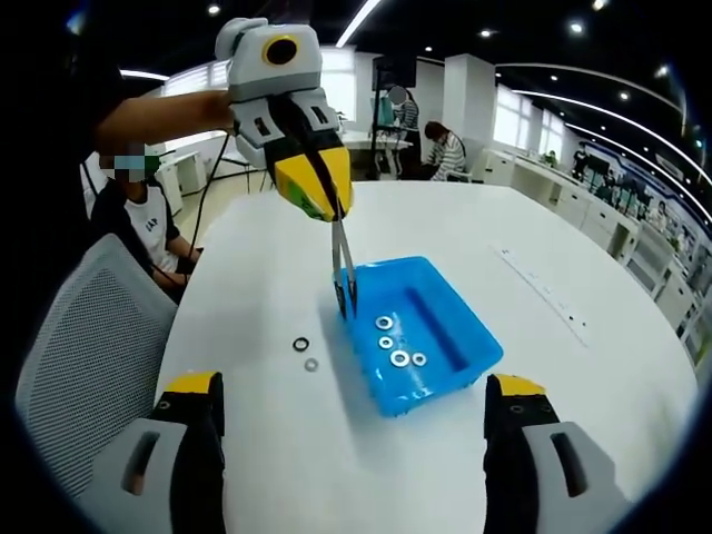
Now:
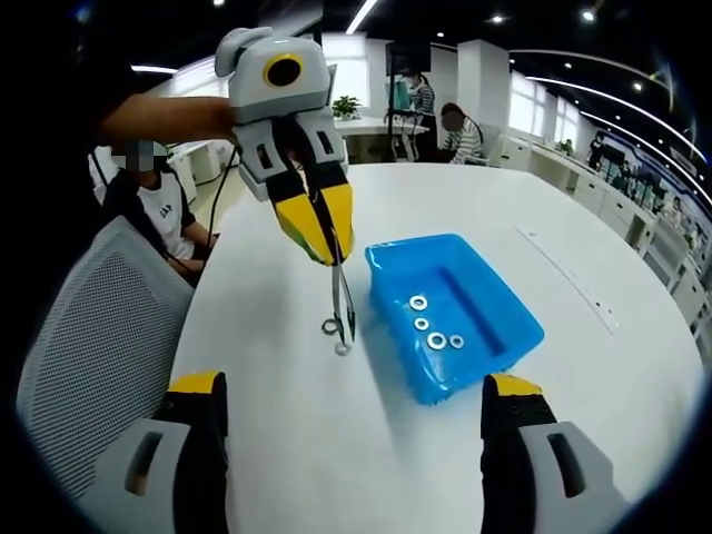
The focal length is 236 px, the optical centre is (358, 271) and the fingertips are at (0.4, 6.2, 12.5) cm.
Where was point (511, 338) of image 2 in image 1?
[472, 355]
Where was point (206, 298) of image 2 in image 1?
[189, 312]
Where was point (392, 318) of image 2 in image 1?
[358, 337]
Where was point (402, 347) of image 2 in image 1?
[366, 364]
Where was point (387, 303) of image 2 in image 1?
[354, 323]
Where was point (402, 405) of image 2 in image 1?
[367, 417]
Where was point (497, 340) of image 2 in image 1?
[459, 357]
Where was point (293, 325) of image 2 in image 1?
[268, 342]
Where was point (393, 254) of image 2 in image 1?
[362, 276]
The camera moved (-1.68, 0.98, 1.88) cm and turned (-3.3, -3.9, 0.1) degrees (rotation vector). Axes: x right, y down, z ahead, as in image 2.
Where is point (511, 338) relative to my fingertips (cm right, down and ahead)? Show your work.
Same point in image 1: (472, 355)
Lens distortion: too large to triangulate
Estimated depth ≈ 19.1 cm
Right of the camera ≈ 15.2 cm
Down from the camera ≈ 6.6 cm
From the fingertips = (right, down, depth) − fingertips = (15.2, 6.6, 19.1) − (0.4, 6.2, 12.5) = (14.8, 0.4, 6.6) cm
Between the fingers? no
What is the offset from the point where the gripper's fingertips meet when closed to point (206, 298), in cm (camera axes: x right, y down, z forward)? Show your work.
Same point in image 1: (189, 312)
Lens distortion: too large to triangulate
Estimated depth ≈ 26.5 cm
Right of the camera ≈ -20.2 cm
Down from the camera ≈ 3.6 cm
From the fingertips = (right, down, depth) − fingertips = (-20.2, 3.6, 26.5) − (0.4, 6.2, 12.5) = (-20.6, -2.6, 14.0) cm
Between the fingers? no
